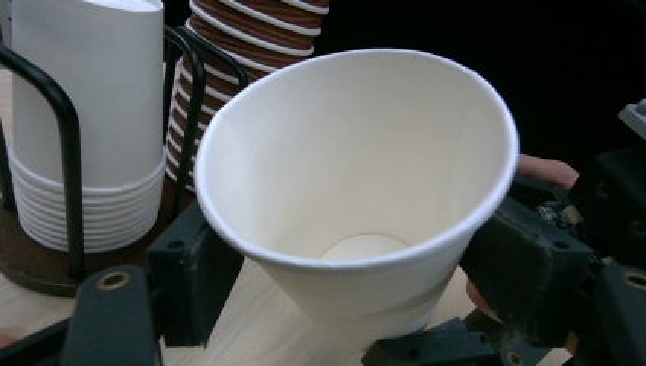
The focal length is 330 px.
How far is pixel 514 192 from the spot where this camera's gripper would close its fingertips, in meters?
0.10

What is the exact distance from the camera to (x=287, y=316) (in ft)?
0.75

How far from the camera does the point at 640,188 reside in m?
0.13

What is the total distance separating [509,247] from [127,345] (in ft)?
0.25

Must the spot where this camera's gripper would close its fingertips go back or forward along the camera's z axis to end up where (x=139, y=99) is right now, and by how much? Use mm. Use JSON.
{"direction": "forward", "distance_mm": 48}

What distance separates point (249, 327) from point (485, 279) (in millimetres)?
170

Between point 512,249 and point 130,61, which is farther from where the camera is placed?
point 130,61

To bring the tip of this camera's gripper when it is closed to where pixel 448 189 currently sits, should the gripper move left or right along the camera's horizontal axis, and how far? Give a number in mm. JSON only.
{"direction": "right", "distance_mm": 25}

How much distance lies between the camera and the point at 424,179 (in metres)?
0.10

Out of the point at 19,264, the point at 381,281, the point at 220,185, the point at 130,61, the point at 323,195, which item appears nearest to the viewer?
the point at 381,281

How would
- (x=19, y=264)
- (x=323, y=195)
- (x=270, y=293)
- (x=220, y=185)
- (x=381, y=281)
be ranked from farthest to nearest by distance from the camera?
(x=270, y=293) > (x=19, y=264) > (x=323, y=195) > (x=220, y=185) > (x=381, y=281)

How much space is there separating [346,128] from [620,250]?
0.13 meters

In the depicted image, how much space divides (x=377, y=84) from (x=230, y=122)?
0.04 meters

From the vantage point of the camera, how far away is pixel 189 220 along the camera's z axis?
0.08m

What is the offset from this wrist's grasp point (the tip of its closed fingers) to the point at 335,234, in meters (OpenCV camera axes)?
(-0.004, 0.014, 0.027)

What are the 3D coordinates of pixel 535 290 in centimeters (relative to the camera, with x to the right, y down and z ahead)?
(4.3, 2.2, 6.7)

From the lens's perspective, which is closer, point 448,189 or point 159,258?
point 159,258

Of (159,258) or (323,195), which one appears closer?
(159,258)

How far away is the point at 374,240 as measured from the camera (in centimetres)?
14.2

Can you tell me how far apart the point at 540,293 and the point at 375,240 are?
78mm

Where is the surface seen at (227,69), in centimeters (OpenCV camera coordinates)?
(-6.0, -7.2, 20.9)

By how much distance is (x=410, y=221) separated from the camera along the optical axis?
122mm

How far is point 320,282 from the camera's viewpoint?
5.8cm

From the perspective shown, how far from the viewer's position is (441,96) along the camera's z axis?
84mm

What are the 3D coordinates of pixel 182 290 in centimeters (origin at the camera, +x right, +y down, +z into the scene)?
(-2.9, 2.2, 6.9)

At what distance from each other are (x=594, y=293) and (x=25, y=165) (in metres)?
0.23

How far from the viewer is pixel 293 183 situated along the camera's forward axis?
108 millimetres
